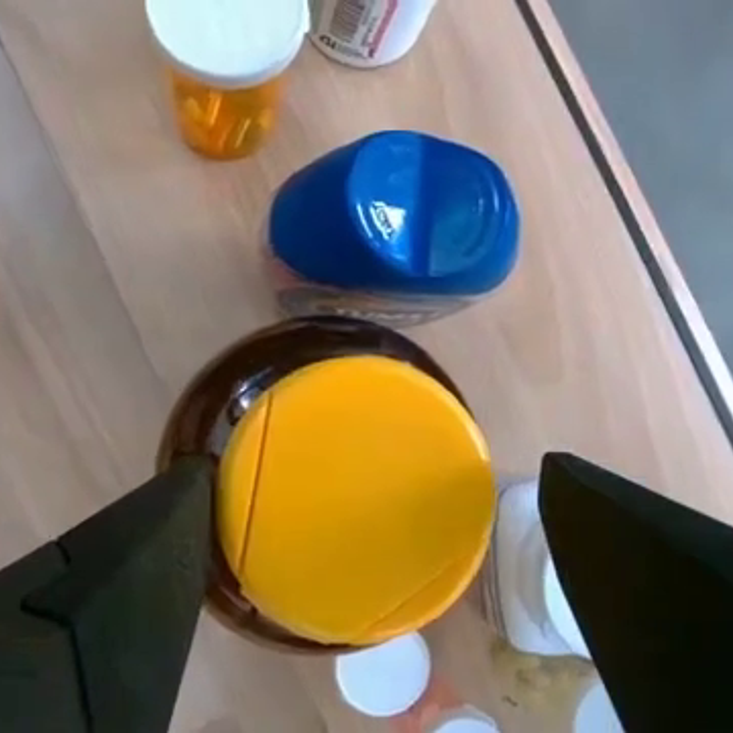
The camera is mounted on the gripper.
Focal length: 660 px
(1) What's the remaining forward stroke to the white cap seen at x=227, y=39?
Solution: 10.2 cm
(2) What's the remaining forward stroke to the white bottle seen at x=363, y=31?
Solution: 16.7 cm
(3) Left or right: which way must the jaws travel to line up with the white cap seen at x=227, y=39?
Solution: left
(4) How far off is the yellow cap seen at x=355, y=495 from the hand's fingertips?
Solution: 1.4 cm
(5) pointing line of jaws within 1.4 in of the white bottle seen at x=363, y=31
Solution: no
